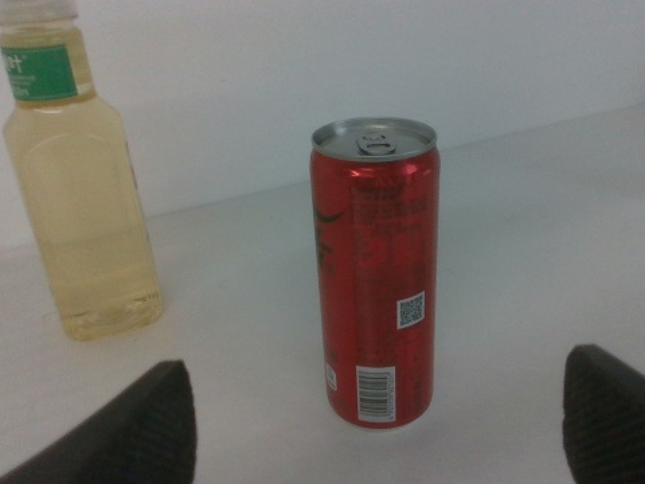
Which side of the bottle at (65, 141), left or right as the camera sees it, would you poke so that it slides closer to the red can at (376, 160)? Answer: Left
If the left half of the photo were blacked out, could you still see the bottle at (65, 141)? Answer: No
